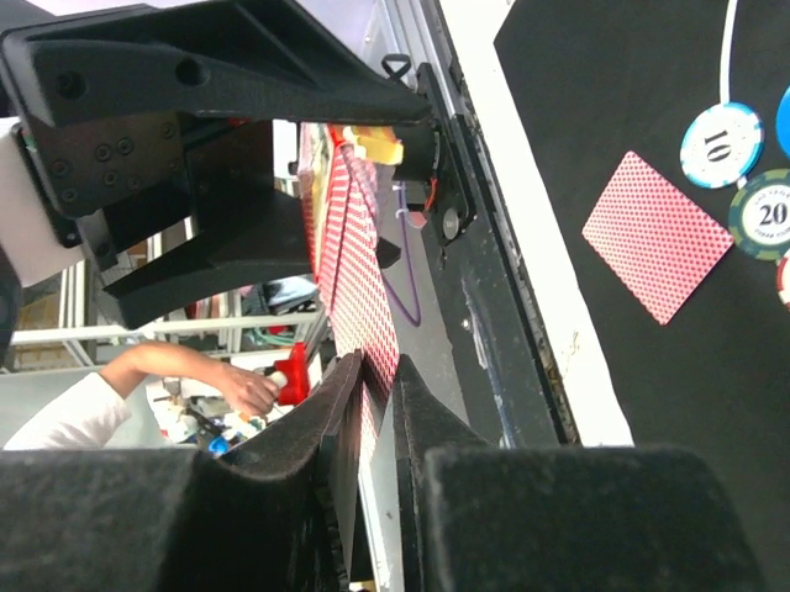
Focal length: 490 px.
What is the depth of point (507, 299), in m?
0.420
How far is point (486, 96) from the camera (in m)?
0.426
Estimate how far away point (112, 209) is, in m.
0.192
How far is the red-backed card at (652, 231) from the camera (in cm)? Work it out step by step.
Physical size ~ 6.1 cm
Edges: (617, 274), (683, 194)
Size in pixels = sqrt((683 - 617)**2 + (274 - 194)**2) = 104 px
Depth = focal length * physical size / size in pixels = 490 * 6.1 / 104 = 28.7 cm
